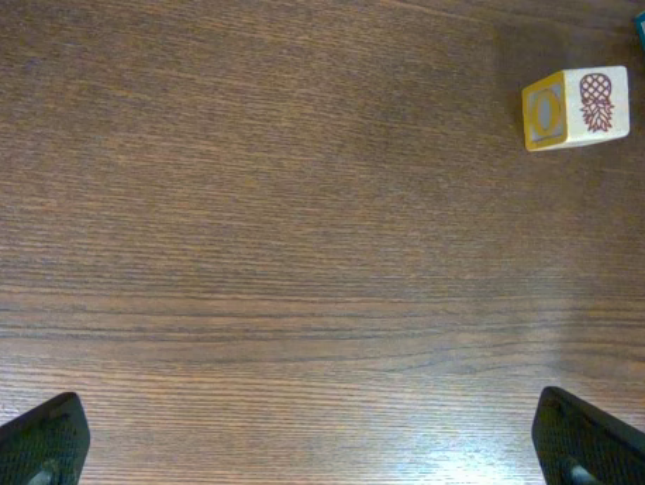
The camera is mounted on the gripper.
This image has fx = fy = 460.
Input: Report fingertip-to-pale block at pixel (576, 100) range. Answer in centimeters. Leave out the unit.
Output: 17.7
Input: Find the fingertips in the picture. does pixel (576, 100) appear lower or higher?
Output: higher
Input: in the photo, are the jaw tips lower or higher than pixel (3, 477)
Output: higher
